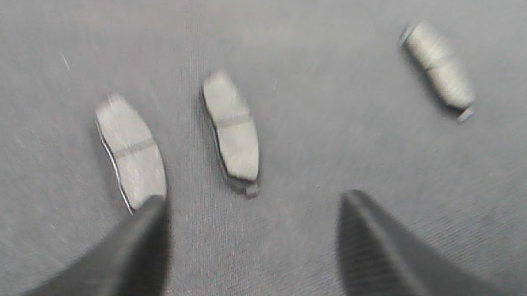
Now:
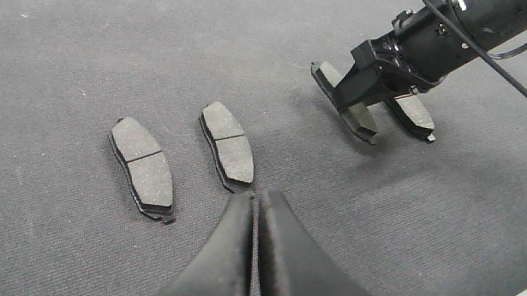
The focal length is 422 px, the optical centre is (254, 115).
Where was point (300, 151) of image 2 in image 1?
[313, 134]
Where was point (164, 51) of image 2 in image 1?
[161, 4]
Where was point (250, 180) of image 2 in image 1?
[254, 176]
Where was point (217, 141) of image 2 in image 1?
[218, 125]
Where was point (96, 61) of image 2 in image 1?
[80, 19]
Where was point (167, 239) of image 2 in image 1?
hidden
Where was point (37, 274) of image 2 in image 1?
[17, 290]
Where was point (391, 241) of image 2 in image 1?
hidden
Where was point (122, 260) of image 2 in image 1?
hidden
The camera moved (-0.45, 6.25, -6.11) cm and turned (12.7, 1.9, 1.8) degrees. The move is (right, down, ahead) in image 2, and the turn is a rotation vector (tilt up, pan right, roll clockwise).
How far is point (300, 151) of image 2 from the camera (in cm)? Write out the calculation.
In image 1: (313, 134)
Lens distortion: small
With the camera's turn undone = (313, 134) rotated by (-12.7, -1.9, -1.8) degrees = (303, 228)
Shift in y = 228 - 151 = 77 px
Pixels from centre = 228 - 115 = 113 px
Depth = (focal length * move down - pixels from centre * move ahead) / shift = (422 * 6.25 - 113 * (-6.11)) / 77 = (2637.5 - (-690.43)) / 77 = 3327.93 / 77 = 43.2 cm
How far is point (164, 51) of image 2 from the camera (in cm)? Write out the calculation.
In image 1: (161, 4)
Lens distortion: small
With the camera's turn undone = (161, 4) rotated by (-12.7, -1.9, -1.8) degrees = (147, 103)
Shift in y = 103 - 51 = 52 px
Pixels from centre = 103 - 115 = -12 px
Depth = (focal length * move down - pixels from centre * move ahead) / shift = (422 * 6.25 - (-12) * (-6.11)) / 52 = (2637.5 - 73.32) / 52 = 2564.18 / 52 = 49.3 cm
